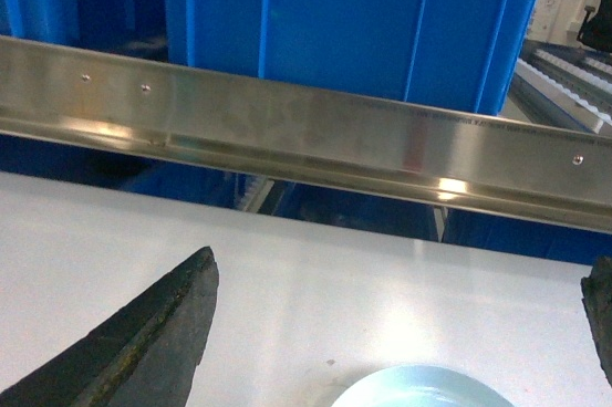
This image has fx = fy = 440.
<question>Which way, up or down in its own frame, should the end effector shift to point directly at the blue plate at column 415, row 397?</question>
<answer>Down</answer>
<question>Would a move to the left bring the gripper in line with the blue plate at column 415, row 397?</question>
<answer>No</answer>
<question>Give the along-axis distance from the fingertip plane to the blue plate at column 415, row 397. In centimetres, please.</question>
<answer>Around 13.3 centimetres</answer>
